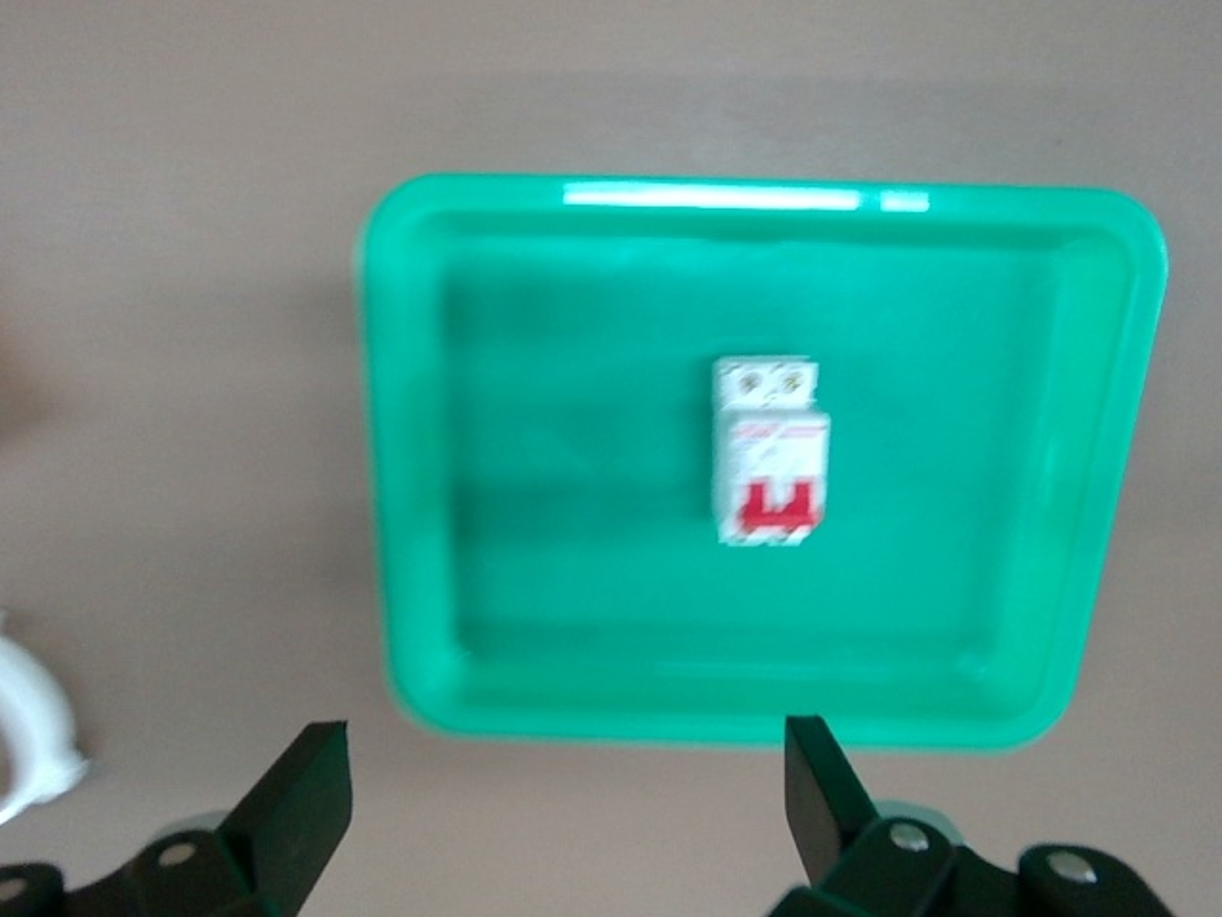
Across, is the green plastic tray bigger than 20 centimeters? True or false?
true
